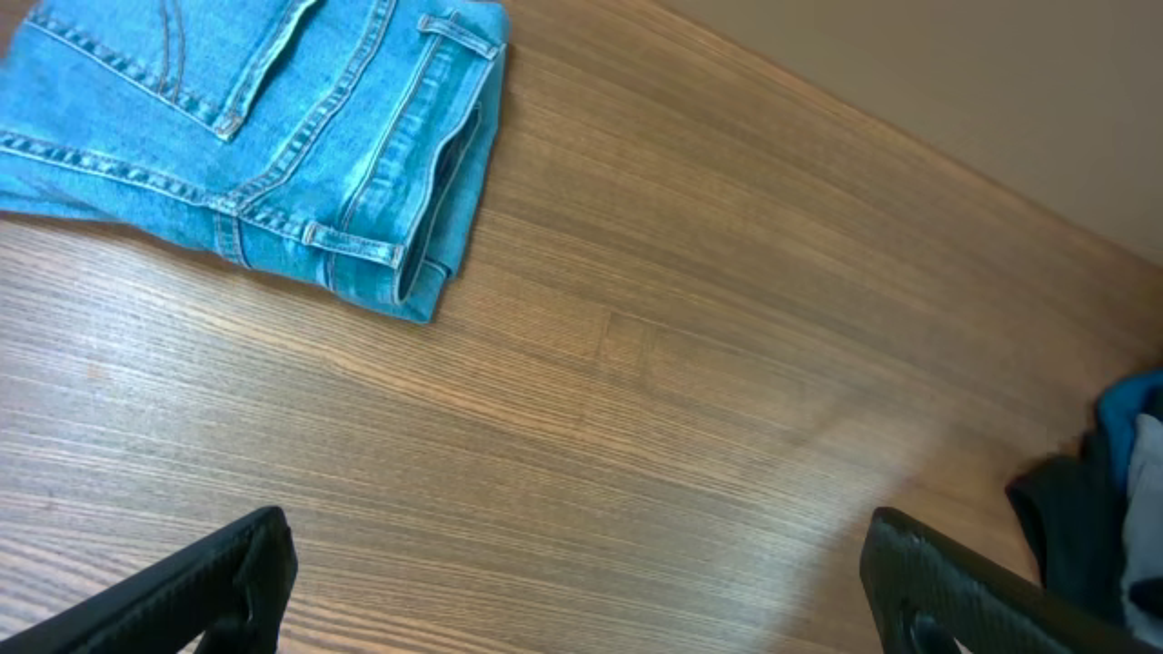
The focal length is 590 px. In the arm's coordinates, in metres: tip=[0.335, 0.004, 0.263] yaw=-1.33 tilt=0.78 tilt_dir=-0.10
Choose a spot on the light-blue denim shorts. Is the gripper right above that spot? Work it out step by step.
Light-blue denim shorts: pixel (268, 128)
Where the gripper would land: (429, 501)
Error right in the image ≈ -0.108 m
Error up in the image ≈ 0.195 m
Image right, in the arm's axes = (cos(yaw), sin(yaw)) = (cos(-1.33), sin(-1.33)) = (0.238, -0.971)
Image up, in the arm's axes = (-sin(yaw), cos(yaw)) = (0.971, 0.238)
Move = error right × image right + error up × image up = -0.108 × (0.238, -0.971) + 0.195 × (0.971, 0.238) = (0.164, 0.151) m
Target = tip + move = (0.335, 0.004) + (0.164, 0.151) = (0.499, 0.155) m
Distance to move = √(0.164² + 0.151²) = 0.223 m
Lined up (within 0.02 m)? 0.223 ≥ 0.02, so no
